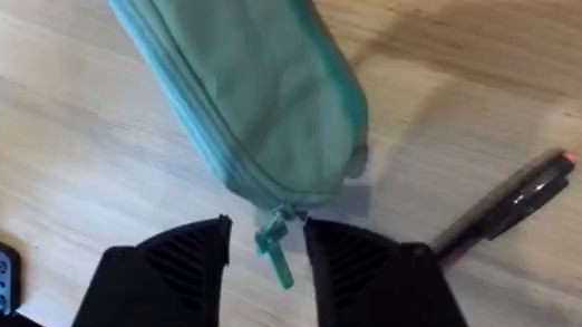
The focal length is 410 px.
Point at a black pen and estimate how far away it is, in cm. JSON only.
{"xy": [510, 207], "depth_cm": 21.3}
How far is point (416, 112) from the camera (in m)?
0.223
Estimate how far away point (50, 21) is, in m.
0.284
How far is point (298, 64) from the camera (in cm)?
19.8
